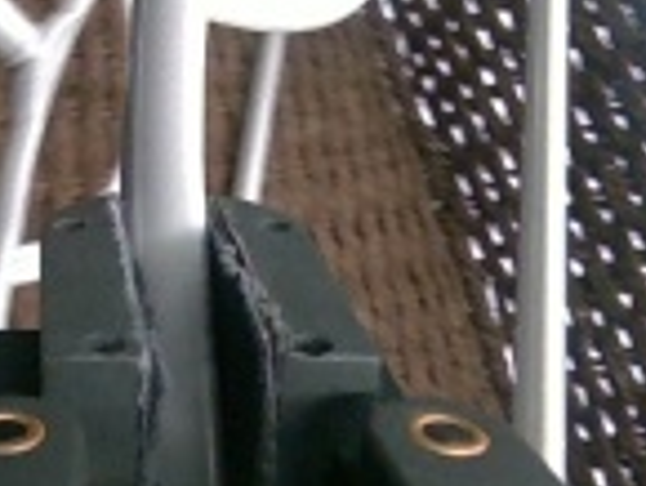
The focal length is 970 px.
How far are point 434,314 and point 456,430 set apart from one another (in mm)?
293

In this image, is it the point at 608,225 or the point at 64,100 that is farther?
the point at 608,225

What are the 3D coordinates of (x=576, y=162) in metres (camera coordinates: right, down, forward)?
(0.081, -0.027, 0.350)

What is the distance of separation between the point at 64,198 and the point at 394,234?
0.432ft

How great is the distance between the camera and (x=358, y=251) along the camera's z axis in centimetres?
36.1

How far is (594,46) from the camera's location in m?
0.34

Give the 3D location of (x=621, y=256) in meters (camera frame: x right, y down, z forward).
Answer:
(0.091, 0.004, 0.340)

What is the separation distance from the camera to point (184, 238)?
103mm

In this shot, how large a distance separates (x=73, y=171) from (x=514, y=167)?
0.16 metres

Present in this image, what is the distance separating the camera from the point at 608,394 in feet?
1.14

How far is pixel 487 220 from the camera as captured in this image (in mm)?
381

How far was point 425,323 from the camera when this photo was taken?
1.198ft

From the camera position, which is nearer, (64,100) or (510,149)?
(64,100)

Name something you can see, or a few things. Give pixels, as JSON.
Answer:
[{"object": "white hanger", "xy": [171, 64]}]

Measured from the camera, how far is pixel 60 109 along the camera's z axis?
307 mm

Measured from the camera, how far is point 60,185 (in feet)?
0.97

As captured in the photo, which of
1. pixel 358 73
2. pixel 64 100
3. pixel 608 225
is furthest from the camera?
pixel 358 73

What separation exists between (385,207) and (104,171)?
0.376ft
